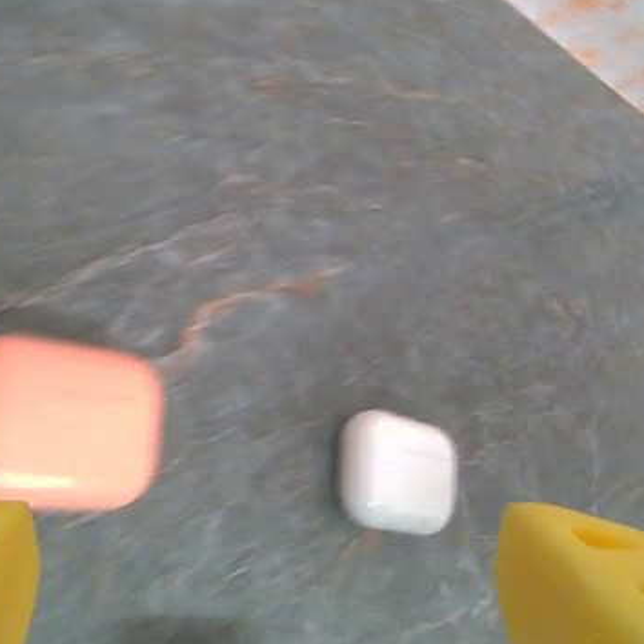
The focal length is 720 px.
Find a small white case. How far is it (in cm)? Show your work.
Pixel: (401, 461)
Edge pixels: (388, 530), (405, 419)
Size in the image = sqrt((405 - 388)**2 + (530 - 419)**2) = 112 px
Actual size ~ 4.3 cm
Distance = focal length * actual size / size in the image = 720 * 4.3 / 112 = 27.6 cm
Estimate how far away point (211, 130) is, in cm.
27.8
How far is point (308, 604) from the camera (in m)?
0.26
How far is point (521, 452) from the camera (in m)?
0.37
